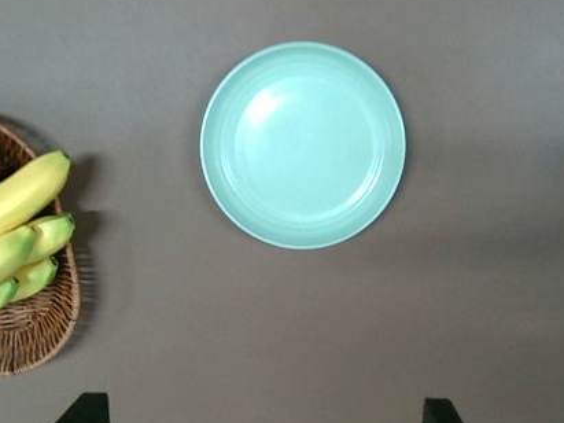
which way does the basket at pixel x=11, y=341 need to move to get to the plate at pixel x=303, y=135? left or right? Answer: Right
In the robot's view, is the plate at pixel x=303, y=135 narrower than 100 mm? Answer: No
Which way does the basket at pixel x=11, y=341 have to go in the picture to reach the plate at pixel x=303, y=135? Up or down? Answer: Up
